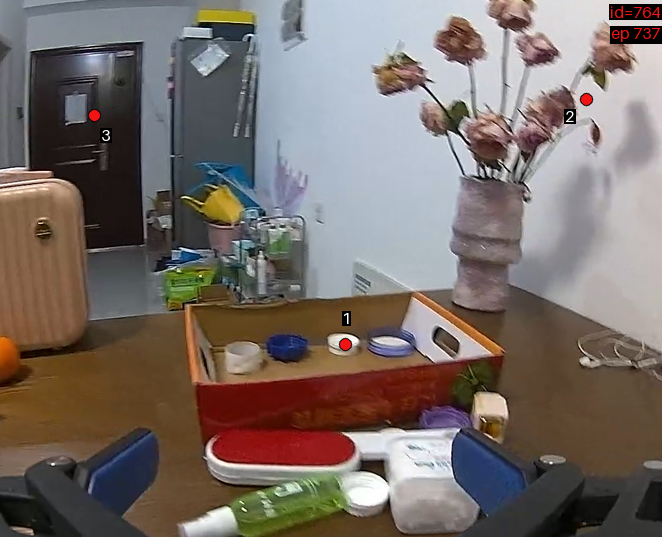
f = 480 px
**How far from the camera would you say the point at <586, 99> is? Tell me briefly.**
Maybe 32.2 inches.

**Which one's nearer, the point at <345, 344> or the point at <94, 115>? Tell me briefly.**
That's the point at <345, 344>.

